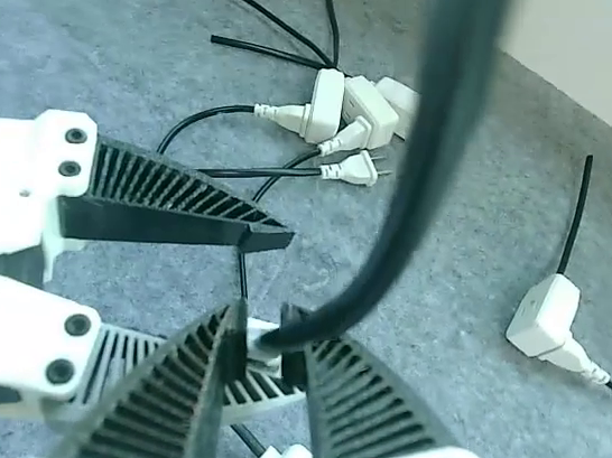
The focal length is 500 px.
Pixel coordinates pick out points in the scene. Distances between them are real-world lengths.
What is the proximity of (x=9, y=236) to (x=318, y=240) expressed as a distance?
8.22 inches

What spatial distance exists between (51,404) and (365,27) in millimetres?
392

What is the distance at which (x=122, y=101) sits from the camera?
0.326 m

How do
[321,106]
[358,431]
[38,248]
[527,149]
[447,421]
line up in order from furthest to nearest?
[527,149] → [321,106] → [447,421] → [38,248] → [358,431]

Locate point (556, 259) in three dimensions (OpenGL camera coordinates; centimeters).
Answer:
(17.1, -2.1, -35.0)

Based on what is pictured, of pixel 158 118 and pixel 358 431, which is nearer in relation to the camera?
pixel 358 431

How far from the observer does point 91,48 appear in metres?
0.341

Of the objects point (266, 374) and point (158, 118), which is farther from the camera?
point (158, 118)

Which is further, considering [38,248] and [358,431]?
[38,248]

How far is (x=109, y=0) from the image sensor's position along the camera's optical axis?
0.367 m

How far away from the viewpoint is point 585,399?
0.302m

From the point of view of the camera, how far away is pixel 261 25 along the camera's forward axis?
39.4 cm

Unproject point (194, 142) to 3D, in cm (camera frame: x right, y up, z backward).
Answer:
(-7.2, 5.6, -32.3)

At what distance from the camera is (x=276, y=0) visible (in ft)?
1.352

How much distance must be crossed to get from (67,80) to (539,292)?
0.324m

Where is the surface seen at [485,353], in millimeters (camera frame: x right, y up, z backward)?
(106, -73, -301)

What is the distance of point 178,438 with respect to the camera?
8.4 centimetres

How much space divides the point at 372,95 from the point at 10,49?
0.239 metres

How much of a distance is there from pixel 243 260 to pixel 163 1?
223 millimetres

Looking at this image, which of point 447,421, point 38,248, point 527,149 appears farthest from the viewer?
point 527,149

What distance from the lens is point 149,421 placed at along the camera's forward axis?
8.5cm

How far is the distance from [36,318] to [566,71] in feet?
1.505

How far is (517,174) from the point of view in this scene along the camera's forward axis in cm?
38.1
